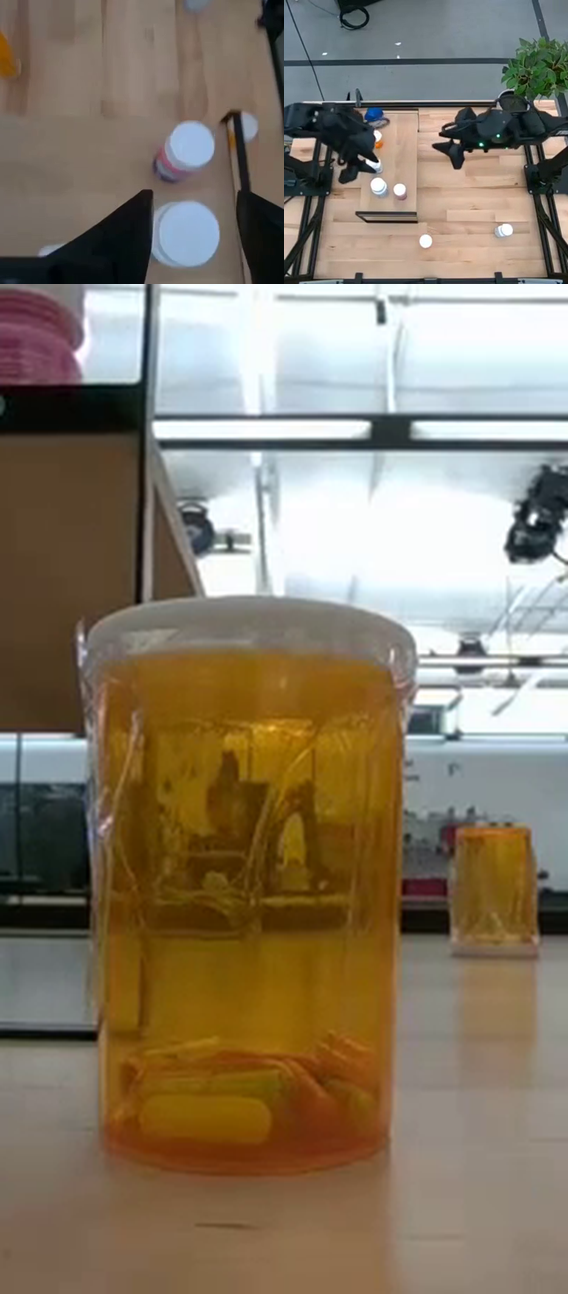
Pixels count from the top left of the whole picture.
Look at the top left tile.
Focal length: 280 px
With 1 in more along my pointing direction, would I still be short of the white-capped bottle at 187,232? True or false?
true
